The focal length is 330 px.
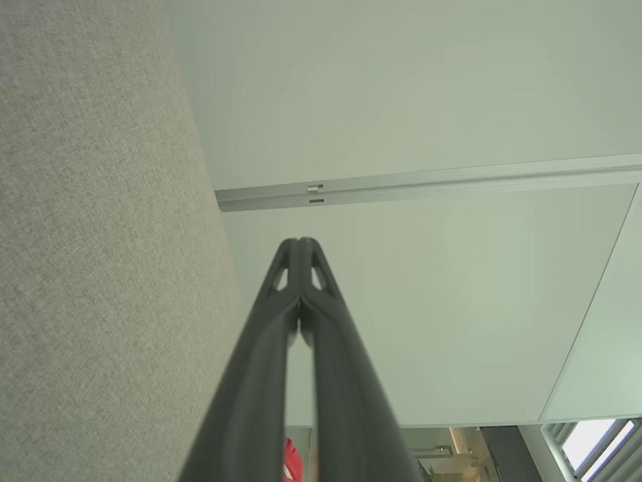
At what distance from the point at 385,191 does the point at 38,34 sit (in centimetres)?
70.0

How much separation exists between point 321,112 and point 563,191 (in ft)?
1.90

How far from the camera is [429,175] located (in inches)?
29.86

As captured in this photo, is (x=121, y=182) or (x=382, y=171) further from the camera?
(x=382, y=171)

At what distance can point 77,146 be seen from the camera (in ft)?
0.59

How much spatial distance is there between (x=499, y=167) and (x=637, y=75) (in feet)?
0.93

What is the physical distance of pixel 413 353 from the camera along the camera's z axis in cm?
106.9

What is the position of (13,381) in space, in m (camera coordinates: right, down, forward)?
(-0.144, 0.067, 0.137)

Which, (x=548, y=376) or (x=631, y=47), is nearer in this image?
(x=631, y=47)

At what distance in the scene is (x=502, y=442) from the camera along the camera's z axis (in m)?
3.27

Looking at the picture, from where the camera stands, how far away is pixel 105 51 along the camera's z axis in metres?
0.21

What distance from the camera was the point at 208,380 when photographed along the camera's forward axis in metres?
0.34

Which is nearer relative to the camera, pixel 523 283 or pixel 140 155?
pixel 140 155

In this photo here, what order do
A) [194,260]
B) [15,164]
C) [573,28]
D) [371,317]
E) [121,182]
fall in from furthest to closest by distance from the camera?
[371,317] > [573,28] > [194,260] > [121,182] > [15,164]

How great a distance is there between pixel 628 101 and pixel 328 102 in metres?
0.59

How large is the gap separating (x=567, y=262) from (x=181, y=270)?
948 millimetres

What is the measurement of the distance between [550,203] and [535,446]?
328.5cm

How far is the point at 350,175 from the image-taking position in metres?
0.76

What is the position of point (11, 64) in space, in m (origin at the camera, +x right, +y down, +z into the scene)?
(-0.153, -0.088, 0.139)

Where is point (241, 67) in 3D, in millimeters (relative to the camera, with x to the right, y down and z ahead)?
(-157, -347, 624)

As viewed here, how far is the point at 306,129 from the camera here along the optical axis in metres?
0.69

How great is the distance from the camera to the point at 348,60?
624 millimetres

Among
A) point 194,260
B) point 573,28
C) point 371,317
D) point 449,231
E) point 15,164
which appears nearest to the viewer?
point 15,164
